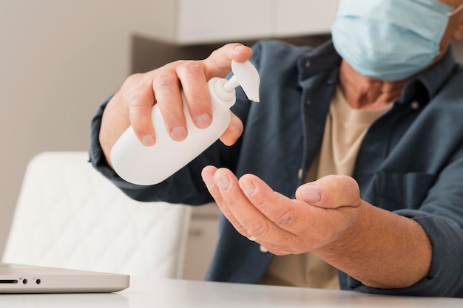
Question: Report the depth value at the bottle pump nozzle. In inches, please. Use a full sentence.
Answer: The depth of the bottle pump nozzle is 41.4 in.

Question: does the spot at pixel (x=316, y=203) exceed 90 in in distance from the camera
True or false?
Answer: false

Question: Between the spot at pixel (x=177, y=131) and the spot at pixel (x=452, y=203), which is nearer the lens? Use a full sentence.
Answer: Of the spot at pixel (x=452, y=203) and the spot at pixel (x=177, y=131), the camera is closer to the spot at pixel (x=177, y=131).

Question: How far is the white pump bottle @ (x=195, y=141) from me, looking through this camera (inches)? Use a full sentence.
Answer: The range from the camera to the white pump bottle @ (x=195, y=141) is 43.2 in.

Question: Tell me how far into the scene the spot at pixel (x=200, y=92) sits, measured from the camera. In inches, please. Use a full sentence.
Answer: The distance between the lens and the spot at pixel (x=200, y=92) is 42.3 in.

